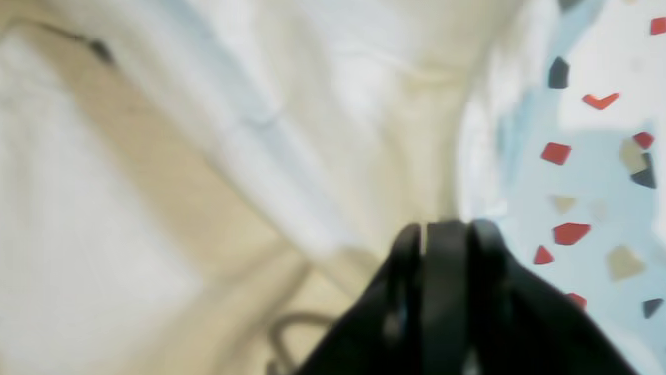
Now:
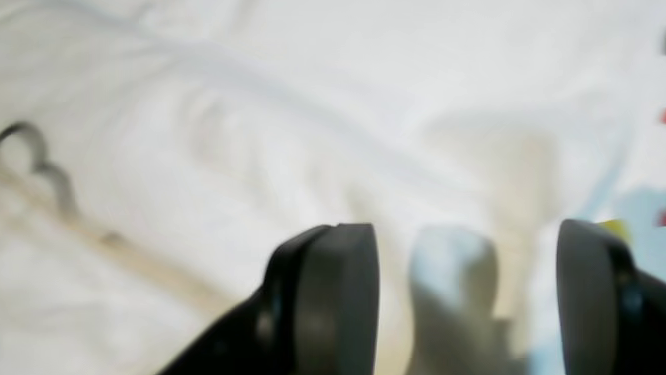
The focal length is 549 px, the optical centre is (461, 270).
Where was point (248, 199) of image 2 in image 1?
[88, 203]
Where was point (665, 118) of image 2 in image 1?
[547, 153]
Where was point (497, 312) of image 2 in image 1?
hidden
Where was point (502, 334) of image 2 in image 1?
hidden
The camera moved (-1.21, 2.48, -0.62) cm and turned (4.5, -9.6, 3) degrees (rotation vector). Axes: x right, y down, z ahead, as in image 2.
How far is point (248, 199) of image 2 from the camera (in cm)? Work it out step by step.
Match in image 1: (88, 203)
Lens distortion: small
With the camera's turn undone = (88, 203) rotated by (-4.5, 9.6, -3) degrees = (210, 266)
Shift in y = 266 − 199 = 67 px
Pixels from centre = 266 − 270 = -4 px
Depth = (focal length × move down − pixels from centre × move ahead) ÷ shift = (549 × 2.48 − (-4) × (-0.62)) ÷ 67 = (1361.52 − 2.48) ÷ 67 = 1359.04 ÷ 67 = 20.3 cm
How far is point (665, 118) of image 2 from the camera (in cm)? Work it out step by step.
Match in image 1: (547, 153)
Lens distortion: small
With the camera's turn undone = (547, 153) rotated by (-4.5, 9.6, -3) degrees = (637, 187)
Shift in y = 187 − 118 = 69 px
Pixels from centre = 187 − 270 = -83 px
Depth = (focal length × move down − pixels from centre × move ahead) ÷ shift = (549 × 2.48 − (-83) × (-0.62)) ÷ 69 = (1361.52 − 51.46) ÷ 69 = 1310.06 ÷ 69 = 19.0 cm
